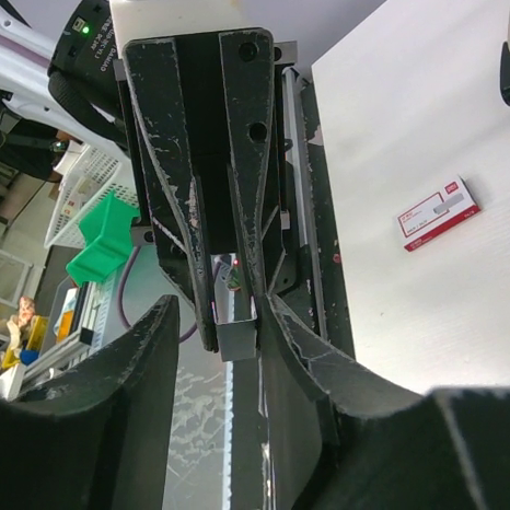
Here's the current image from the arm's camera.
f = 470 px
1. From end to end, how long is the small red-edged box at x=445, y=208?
I make the small red-edged box at x=445, y=208 about 2.6 in.
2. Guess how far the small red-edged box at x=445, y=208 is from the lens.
About 15.8 in.
